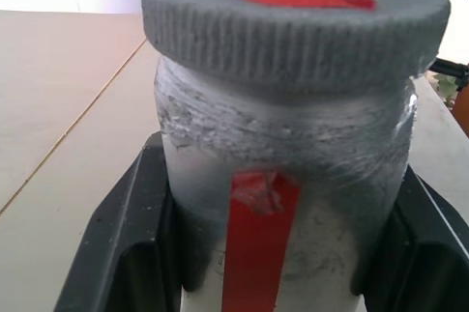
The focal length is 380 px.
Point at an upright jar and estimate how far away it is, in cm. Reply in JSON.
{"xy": [286, 198], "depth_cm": 5.5}
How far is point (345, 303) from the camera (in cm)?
7.1
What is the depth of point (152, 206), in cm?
6.3
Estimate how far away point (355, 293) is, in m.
0.07
